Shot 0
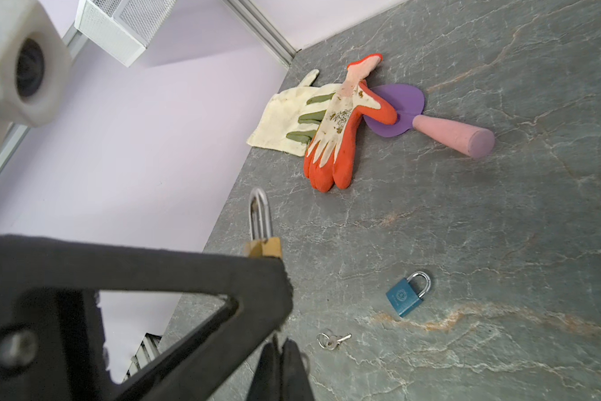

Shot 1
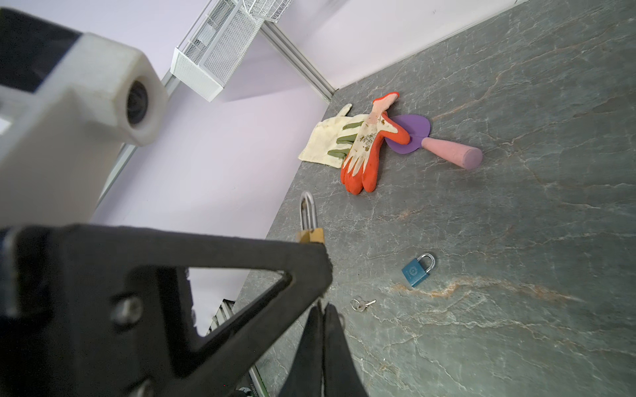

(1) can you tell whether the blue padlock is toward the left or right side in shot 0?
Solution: right
